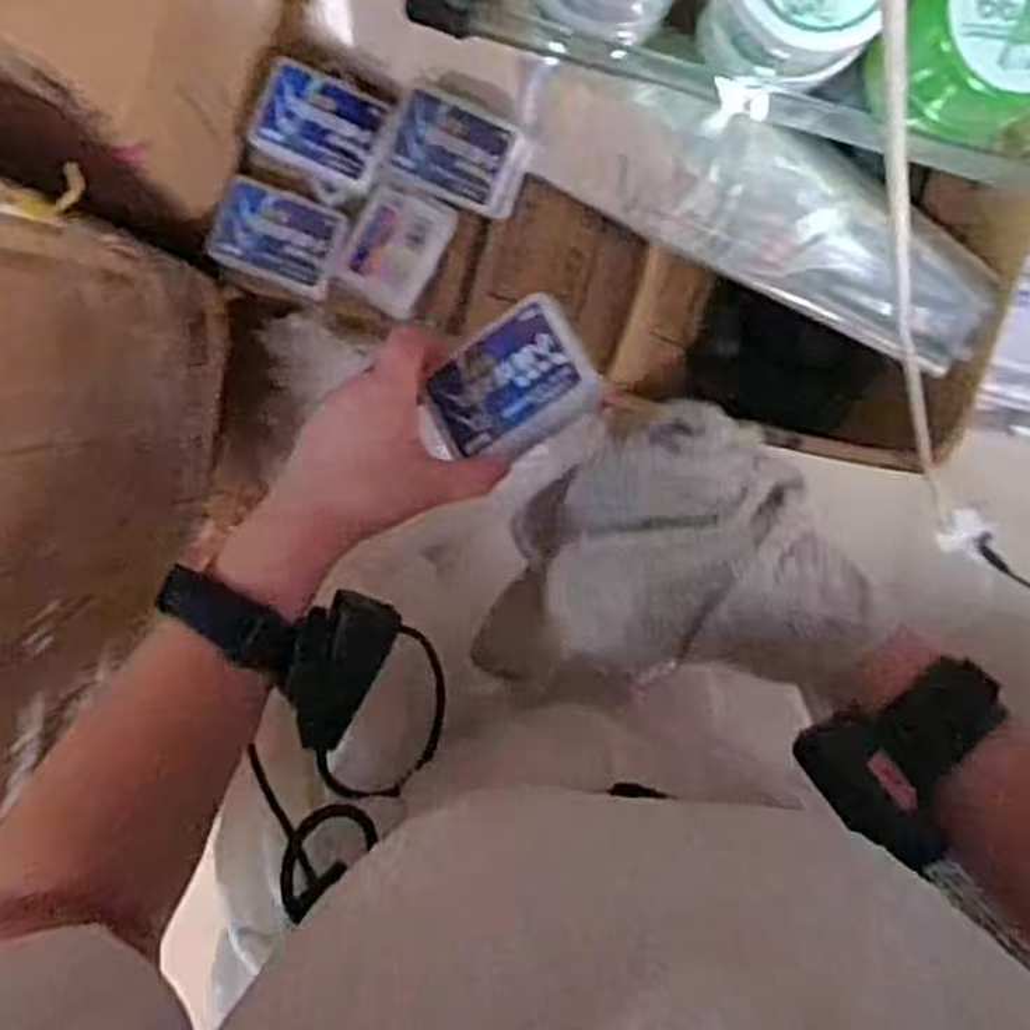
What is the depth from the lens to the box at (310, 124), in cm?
69.2
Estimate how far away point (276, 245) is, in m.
0.710
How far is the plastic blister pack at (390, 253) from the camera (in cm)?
73.3
